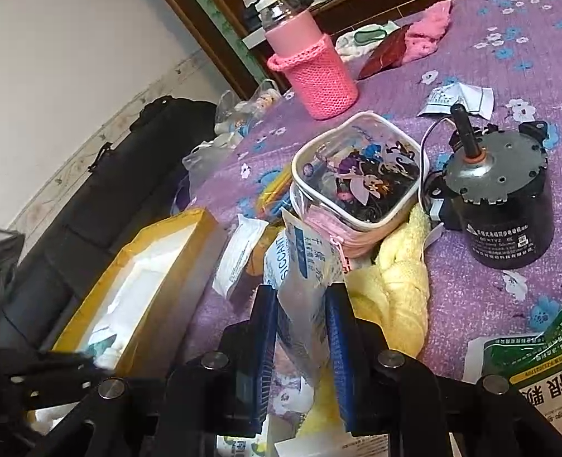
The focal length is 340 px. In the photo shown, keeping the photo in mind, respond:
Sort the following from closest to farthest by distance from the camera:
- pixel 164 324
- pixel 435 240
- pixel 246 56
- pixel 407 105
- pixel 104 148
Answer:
1. pixel 435 240
2. pixel 164 324
3. pixel 407 105
4. pixel 104 148
5. pixel 246 56

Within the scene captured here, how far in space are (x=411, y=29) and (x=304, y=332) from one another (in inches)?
21.51

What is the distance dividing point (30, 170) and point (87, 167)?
11.21 inches

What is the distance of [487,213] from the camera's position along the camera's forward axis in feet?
0.50

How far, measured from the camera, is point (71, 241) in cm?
118.2

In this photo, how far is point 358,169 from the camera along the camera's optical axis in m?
0.23

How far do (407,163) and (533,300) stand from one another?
5.41 inches

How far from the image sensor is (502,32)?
1.221ft

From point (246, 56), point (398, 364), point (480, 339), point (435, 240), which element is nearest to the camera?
point (398, 364)

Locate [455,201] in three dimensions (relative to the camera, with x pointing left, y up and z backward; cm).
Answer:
(-9.5, 1.4, -17.1)

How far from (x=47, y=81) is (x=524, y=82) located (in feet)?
5.83

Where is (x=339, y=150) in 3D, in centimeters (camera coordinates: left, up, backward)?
(-4.0, 5.4, -23.3)

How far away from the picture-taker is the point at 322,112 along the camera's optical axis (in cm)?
47.2

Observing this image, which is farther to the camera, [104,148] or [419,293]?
[104,148]

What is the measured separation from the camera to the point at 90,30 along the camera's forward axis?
138.1 cm

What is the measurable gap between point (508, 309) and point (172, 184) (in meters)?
1.51

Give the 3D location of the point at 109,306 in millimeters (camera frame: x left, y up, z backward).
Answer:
(239, -111, -430)

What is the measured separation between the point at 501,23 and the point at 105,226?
143.1 cm

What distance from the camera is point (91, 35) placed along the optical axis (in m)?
1.39

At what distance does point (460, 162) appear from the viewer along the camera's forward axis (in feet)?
0.57

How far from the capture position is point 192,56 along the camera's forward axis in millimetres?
1805

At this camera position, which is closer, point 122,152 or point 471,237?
point 471,237
